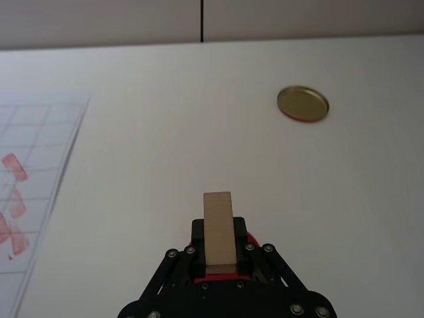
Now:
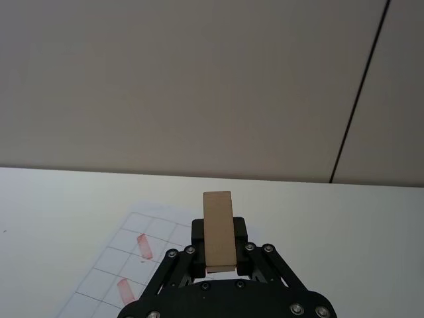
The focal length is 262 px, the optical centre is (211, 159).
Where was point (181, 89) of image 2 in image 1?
out of view
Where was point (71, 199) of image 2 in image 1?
out of view
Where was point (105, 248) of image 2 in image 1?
out of view
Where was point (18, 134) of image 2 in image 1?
out of view
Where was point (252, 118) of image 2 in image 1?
out of view
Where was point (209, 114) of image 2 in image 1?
out of view
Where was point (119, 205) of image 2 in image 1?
out of view
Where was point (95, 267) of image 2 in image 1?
out of view
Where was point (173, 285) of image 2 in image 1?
on the gripper
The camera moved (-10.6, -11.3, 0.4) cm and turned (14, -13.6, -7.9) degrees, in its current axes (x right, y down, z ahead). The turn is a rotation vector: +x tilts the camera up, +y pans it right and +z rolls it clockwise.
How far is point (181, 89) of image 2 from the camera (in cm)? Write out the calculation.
In image 1: out of view, so can't triangulate
Estimated depth ~ 36.8 cm
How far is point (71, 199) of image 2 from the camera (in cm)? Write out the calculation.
In image 1: out of view, so can't triangulate
Estimated depth ~ 42.2 cm
